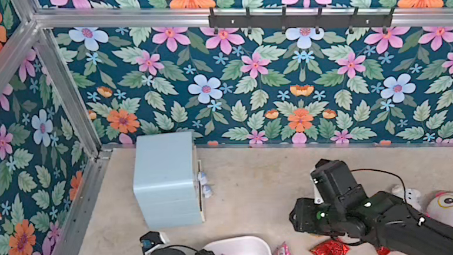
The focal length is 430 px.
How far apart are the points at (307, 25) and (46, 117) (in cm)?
66.3
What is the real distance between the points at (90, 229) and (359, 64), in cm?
77.5
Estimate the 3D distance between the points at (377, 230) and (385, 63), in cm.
57.5
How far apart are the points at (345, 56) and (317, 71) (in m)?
0.077
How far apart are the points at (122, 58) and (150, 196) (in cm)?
35.7
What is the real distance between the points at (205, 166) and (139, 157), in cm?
22.5
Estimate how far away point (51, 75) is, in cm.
104.5
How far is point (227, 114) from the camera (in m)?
1.180
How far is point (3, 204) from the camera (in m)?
0.899
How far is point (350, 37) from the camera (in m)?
1.016
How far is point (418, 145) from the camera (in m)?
1.266
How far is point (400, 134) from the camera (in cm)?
123.2
